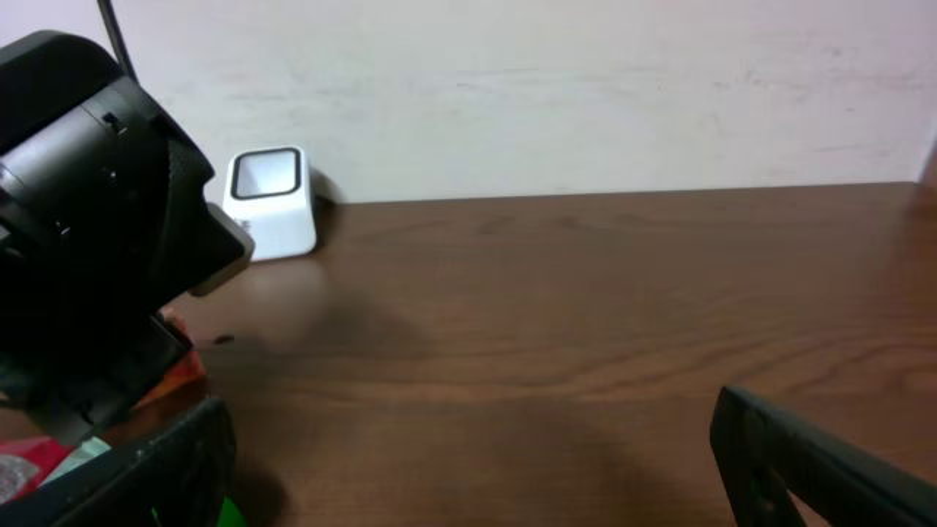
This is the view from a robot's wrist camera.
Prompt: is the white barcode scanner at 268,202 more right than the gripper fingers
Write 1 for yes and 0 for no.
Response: 0

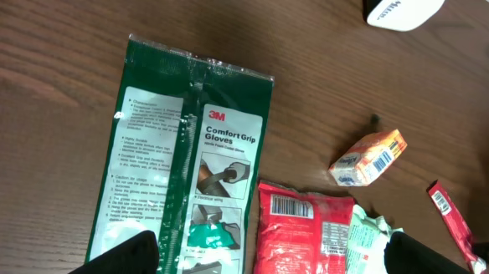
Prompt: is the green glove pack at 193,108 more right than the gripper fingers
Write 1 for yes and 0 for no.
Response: 0

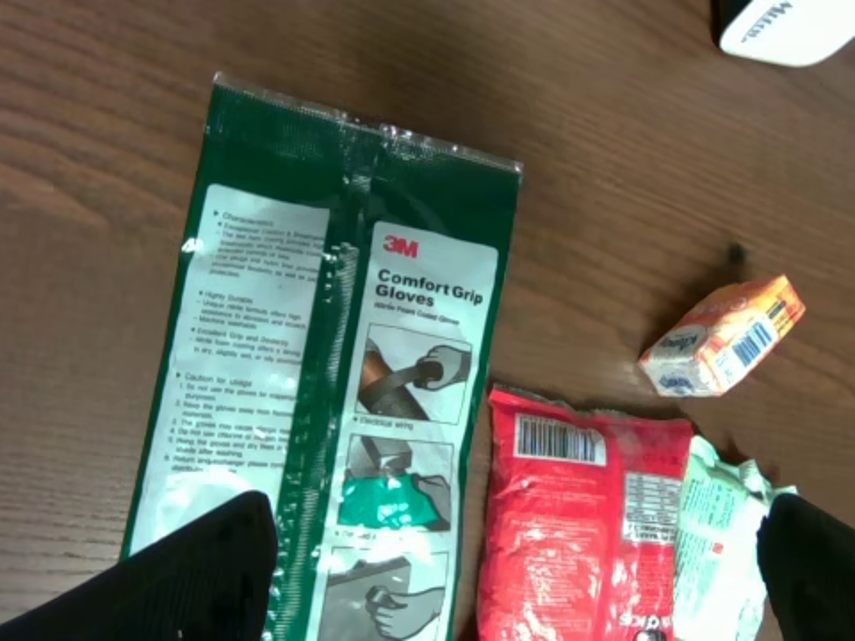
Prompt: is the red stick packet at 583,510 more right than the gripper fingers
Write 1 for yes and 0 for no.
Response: 1

